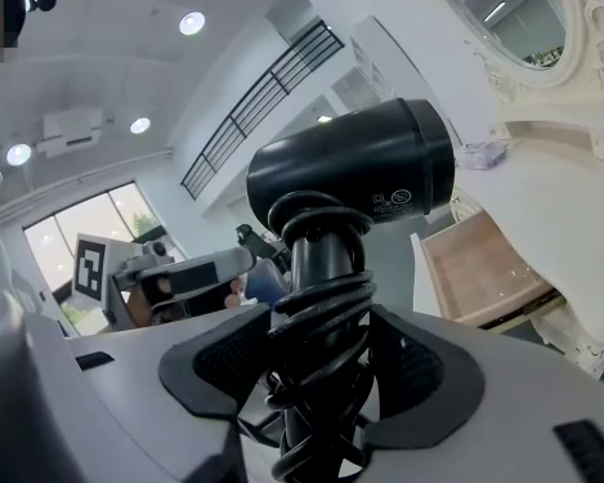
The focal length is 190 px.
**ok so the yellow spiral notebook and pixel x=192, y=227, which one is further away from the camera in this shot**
I don't see any yellow spiral notebook in this image.

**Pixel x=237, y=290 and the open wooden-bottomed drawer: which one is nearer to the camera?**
pixel x=237, y=290

